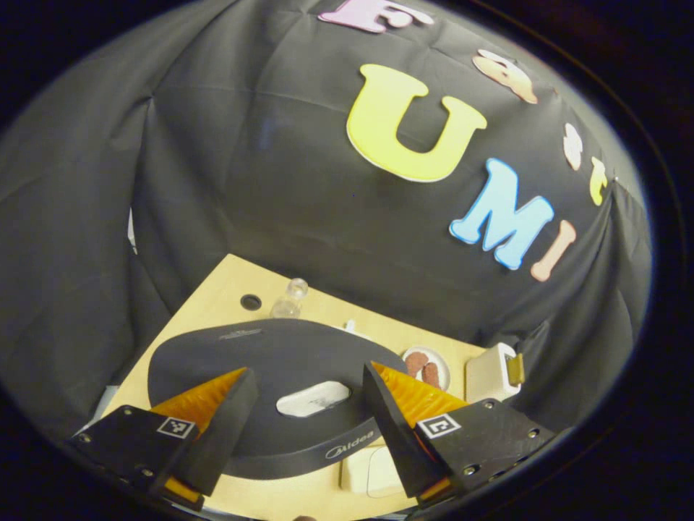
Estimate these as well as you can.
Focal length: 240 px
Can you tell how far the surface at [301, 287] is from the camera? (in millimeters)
441 mm
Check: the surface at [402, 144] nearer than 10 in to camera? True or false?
false
